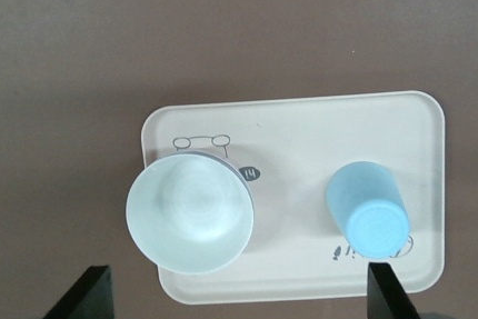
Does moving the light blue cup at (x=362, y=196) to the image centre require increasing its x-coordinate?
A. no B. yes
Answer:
A. no
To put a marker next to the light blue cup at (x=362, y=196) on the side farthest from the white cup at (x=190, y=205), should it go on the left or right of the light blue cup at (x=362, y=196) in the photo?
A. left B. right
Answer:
B. right
